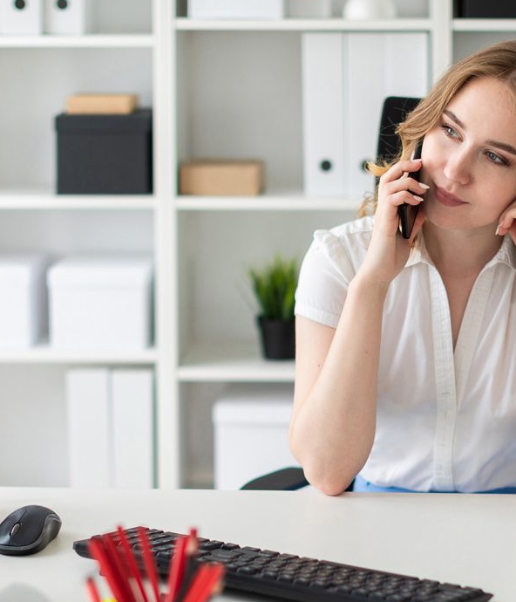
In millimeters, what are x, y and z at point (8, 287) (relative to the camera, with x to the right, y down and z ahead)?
(-683, -37, 4227)

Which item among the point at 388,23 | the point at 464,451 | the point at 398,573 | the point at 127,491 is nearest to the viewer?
the point at 398,573

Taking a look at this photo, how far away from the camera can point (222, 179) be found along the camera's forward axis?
4.16 meters

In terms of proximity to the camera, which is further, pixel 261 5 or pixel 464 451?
pixel 261 5

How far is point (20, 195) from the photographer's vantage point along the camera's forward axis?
423 centimetres

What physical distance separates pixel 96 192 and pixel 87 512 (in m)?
2.47

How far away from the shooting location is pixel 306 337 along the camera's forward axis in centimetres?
230

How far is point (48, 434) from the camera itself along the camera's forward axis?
484cm

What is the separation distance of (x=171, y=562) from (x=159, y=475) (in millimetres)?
2893

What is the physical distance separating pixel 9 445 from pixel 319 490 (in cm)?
303

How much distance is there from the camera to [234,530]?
1649 mm

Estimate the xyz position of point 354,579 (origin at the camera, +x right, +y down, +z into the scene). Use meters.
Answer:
(0.09, 0.25, 1.38)

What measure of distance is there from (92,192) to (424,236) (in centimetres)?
184

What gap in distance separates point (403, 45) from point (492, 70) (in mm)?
1799

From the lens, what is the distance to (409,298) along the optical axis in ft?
7.95

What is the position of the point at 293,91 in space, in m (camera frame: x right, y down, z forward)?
(0.10, -0.61, 4.52)

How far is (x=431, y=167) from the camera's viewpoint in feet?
7.41

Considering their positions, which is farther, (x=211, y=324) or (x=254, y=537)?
(x=211, y=324)

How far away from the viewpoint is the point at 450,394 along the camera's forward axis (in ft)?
7.76

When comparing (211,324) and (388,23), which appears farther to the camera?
(211,324)

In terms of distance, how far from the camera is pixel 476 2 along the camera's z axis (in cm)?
401

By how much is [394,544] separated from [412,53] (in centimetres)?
260

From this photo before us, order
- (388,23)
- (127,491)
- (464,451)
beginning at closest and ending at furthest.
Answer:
(127,491) → (464,451) → (388,23)
